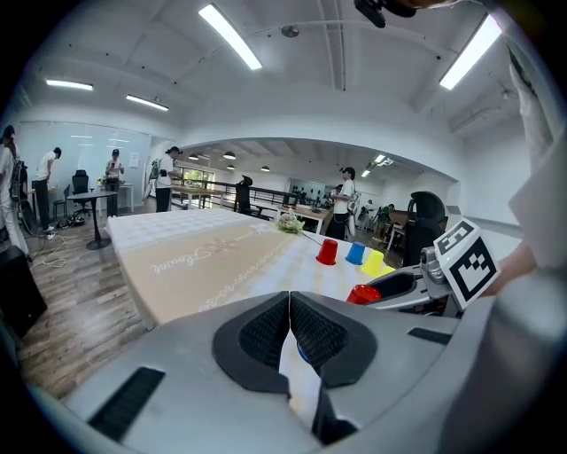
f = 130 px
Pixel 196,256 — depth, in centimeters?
around 32.4 centimeters
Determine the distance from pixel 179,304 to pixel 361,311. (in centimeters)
around 26.2 centimeters
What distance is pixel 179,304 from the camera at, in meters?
around 0.172 meters
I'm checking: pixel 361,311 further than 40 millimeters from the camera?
yep
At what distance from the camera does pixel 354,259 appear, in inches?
around 18.7 inches
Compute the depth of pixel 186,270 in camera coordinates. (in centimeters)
around 25.8 centimeters
